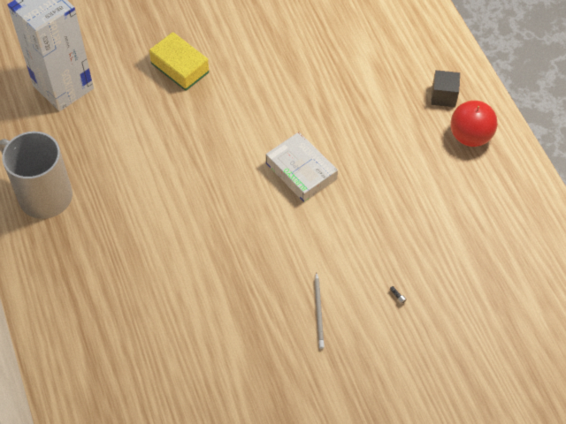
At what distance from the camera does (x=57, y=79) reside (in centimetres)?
165.6

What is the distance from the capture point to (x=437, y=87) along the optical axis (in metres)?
1.694

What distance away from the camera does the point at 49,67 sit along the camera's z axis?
162.2 cm

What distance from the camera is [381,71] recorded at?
1764 millimetres

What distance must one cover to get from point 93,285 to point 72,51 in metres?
0.373

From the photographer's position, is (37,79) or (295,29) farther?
(295,29)

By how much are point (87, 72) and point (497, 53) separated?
1.314m

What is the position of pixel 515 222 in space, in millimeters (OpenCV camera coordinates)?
(357, 16, 1611)

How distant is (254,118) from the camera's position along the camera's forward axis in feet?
5.612

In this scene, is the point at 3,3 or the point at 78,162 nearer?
the point at 78,162

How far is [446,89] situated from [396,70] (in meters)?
0.110

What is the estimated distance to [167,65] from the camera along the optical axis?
172.4 centimetres

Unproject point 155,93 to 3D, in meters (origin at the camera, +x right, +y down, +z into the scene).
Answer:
(-0.212, -0.197, 1.737)

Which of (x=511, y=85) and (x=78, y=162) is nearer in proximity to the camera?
(x=78, y=162)

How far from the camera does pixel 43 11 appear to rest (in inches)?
61.67

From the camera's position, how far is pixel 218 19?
5.974 feet

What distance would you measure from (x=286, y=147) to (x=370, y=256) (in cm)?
22.2
